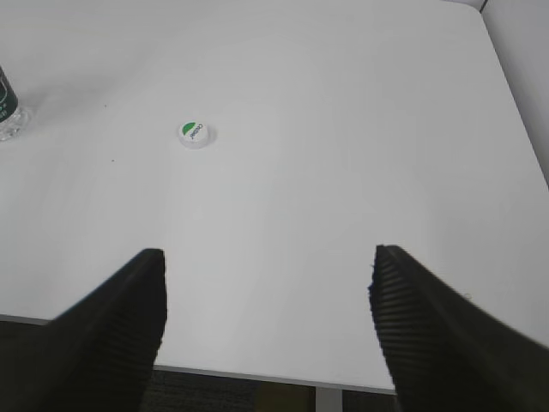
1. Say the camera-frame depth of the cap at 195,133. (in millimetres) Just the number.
451
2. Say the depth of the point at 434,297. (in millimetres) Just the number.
89
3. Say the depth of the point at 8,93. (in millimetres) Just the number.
415
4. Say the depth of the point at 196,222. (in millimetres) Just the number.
399
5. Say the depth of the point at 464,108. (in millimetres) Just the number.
530
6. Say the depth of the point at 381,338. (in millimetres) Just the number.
115
